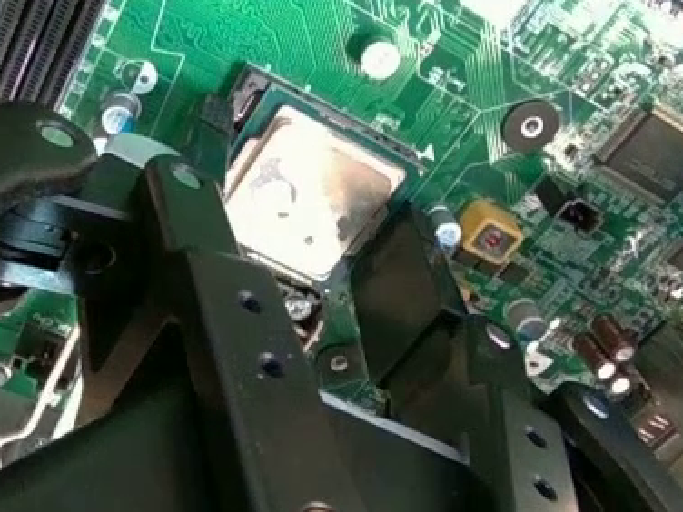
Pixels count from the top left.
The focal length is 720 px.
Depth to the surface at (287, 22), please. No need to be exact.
The camera is 136 mm from the surface at (287, 22).
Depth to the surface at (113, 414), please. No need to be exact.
The camera is 71 mm from the surface at (113, 414).
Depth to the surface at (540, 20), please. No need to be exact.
The camera is 143 mm from the surface at (540, 20).
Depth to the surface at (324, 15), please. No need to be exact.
The camera is 136 mm from the surface at (324, 15).
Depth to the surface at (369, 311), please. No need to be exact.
The camera is 149 mm from the surface at (369, 311).
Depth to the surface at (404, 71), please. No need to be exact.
The camera is 145 mm from the surface at (404, 71).
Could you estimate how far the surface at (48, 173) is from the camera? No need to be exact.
93 mm or so.
